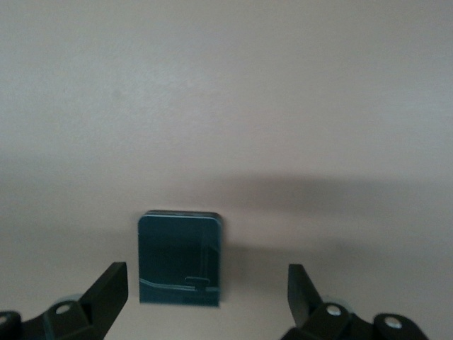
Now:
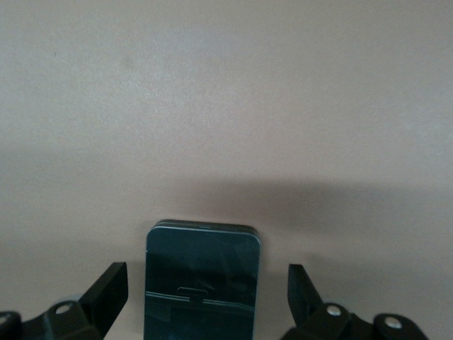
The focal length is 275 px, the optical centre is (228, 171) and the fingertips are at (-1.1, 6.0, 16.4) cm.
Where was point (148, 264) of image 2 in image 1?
[140, 243]
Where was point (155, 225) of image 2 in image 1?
[144, 214]
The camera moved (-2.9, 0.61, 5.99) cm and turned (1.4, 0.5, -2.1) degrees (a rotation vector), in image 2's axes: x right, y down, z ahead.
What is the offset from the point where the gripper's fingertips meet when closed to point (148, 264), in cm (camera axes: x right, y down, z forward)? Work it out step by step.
Match in image 1: (140, 243)
Lens distortion: small
With the camera's turn undone = (140, 243) rotated by (-1.4, -0.5, 2.1) degrees = (134, 247)
Disparity in y = 247 - 264 = -17 px
Pixels from centre = 247 - 171 = 76 px
Depth = (focal length × move down - pixels from centre × move ahead) / disparity = (275 × 0.61 - 76 × 5.99) / (-17) = (167.75 - 455.24) / (-17) = -287.49 / (-17) = 16.9 cm
Right of the camera = (x - centre x) × depth / focal length = (148 - 228) × 16.9 / 275 = -4.9 cm
Down from the camera = (y - centre y) × depth / focal length = (264 - 171) × 16.9 / 275 = 5.7 cm
From the fingertips = (right, down, depth) - fingertips = (-4.9, 5.7, 16.9) - (-1.1, 6.0, 16.4) = (-3.8, -0.3, 0.5) cm
Between the fingers? maybe
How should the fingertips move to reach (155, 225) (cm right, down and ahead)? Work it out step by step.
Match in image 1: (144, 214)
Lens distortion: small
With the camera's turn undone = (144, 214) rotated by (-1.4, -0.5, 2.1) degrees = (139, 218)
Disparity in x = 139 - 155 = -16 px
Pixels from centre = 139 - 228 = -89 px
Depth = (focal length × move right - pixels from centre × move ahead) / disparity = (275 × (-2.9) - (-89) × 5.99) / (-16) = (-797.5 - (-533.11)) / (-16) = -264.39 / (-16) = 16.5 cm
Right of the camera = (x - centre x) × depth / focal length = (155 - 228) × 16.5 / 275 = -4.4 cm
Down from the camera = (y - centre y) × depth / focal length = (225 - 171) × 16.5 / 275 = 3.2 cm
From the fingertips = (right, down, depth) - fingertips = (-4.4, 3.2, 16.5) - (-1.1, 6.0, 16.4) = (-3.3, -2.8, 0.1) cm
Between the fingers? no
